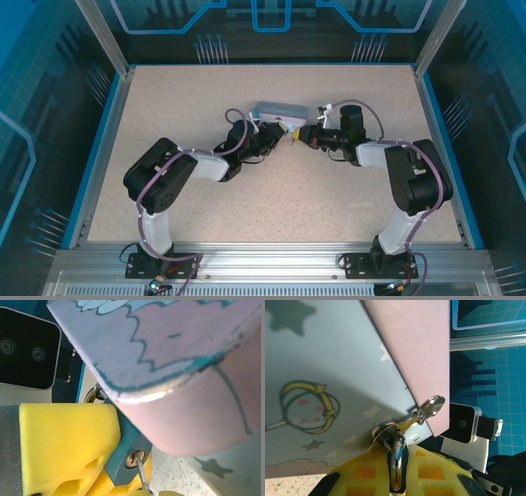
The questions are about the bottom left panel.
1. If I'm looking through this camera, how far away is the surface at x=129, y=495 in centimetres? No need to be exact. Digits only.
9
2. Which is closest to the camera between the surface at x=15, y=382 and the padlock near x=129, y=446?
padlock near x=129, y=446
3. Now determine: the surface at x=81, y=381 or the surface at x=30, y=450, which is farther from the camera?
surface at x=81, y=381
4. Guess how far the surface at x=39, y=463 is from the lens. (in centimetres) No need to be exact. Digits only.
10
5. Give the depth of the surface at x=111, y=429 relative to the camera. (in centimetres) No need to be exact. Digits only.
11
6. Please report the distance between the lens and the surface at x=55, y=425. (in centimetres) No need to be exact. Digits only.
11
7. Please compute the straight-line distance between the padlock near x=129, y=446 and the surface at x=111, y=429. (in centimetres) No need to be exact. Digits only.
1
